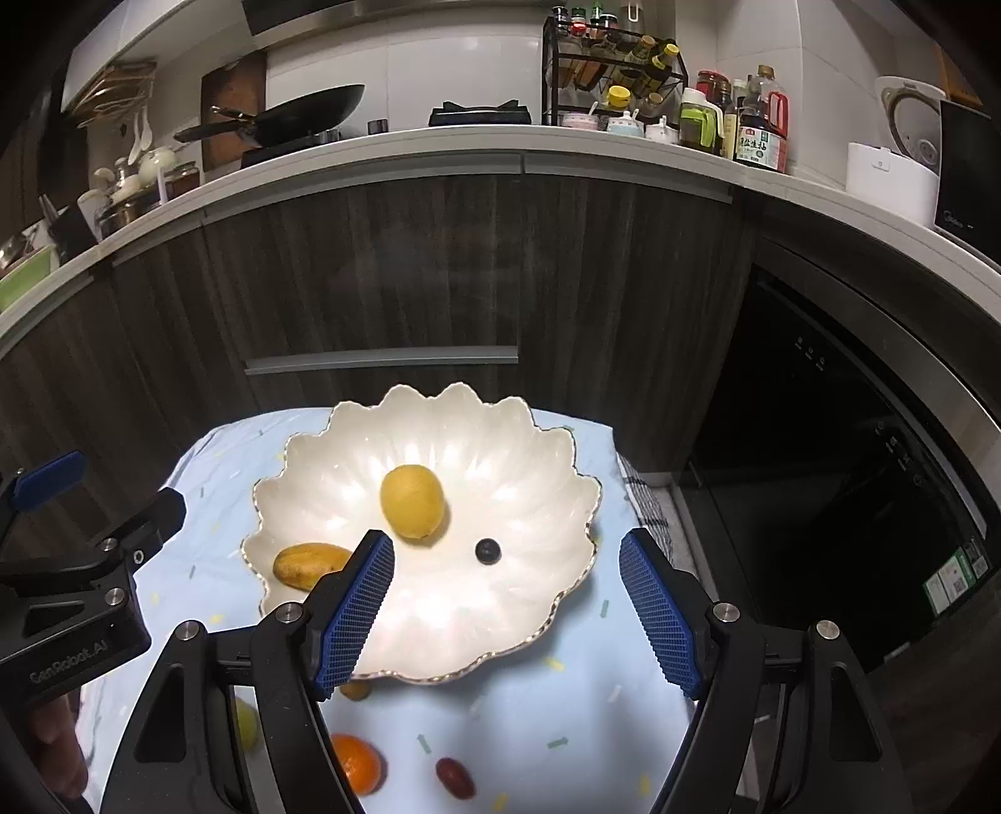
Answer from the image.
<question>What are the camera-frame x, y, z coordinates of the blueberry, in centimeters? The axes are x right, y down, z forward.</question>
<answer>(-1.4, 9.7, 30.1)</answer>
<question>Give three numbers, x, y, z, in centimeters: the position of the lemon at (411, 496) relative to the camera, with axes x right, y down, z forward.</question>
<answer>(-7.6, 5.2, 30.3)</answer>
